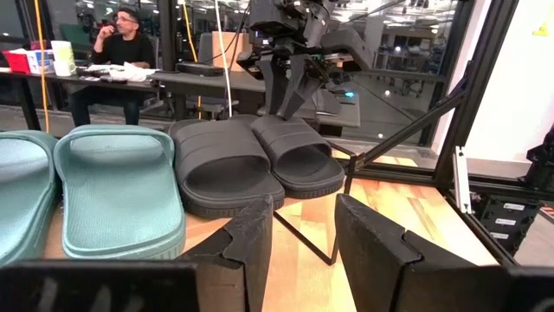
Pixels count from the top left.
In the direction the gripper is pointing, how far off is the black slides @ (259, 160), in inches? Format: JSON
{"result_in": 6.8}
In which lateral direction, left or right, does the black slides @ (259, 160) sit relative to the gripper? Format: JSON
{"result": "left"}
